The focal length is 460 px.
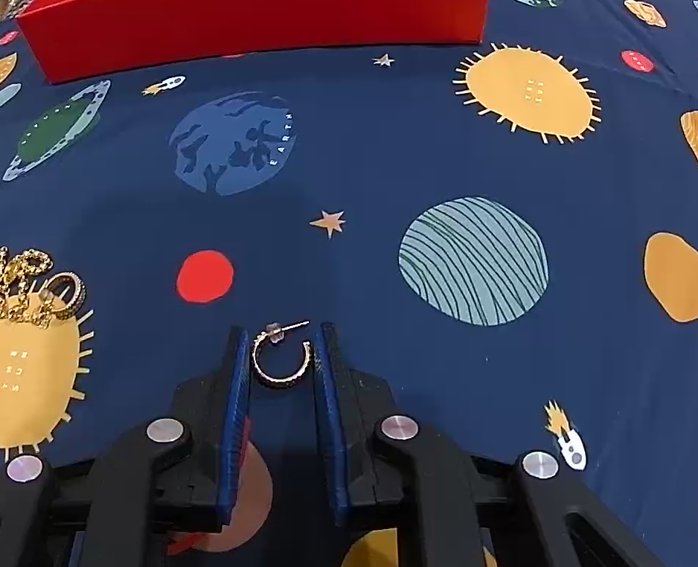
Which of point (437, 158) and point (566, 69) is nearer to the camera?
point (437, 158)

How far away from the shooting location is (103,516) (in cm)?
5.6

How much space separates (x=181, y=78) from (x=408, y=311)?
0.15m

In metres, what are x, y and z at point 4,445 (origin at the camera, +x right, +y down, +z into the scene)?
(-0.108, 0.057, 0.112)

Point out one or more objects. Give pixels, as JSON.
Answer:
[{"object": "hoop earring", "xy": [280, 358]}]

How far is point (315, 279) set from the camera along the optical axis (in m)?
0.14

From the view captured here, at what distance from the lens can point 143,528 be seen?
0.06 m

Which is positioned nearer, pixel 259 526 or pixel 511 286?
pixel 259 526

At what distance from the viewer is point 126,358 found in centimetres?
12.9

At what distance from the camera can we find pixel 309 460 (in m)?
0.12

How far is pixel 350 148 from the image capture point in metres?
0.17

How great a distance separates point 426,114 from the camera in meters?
0.18

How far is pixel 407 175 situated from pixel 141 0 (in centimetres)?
14.7

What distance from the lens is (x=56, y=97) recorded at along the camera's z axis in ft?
0.65

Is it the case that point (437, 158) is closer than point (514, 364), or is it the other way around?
point (514, 364)

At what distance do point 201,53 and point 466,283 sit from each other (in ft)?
0.55

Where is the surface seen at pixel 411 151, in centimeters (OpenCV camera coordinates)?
(2.4, -4.9, 16.7)

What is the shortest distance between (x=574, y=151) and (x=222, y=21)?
0.17m
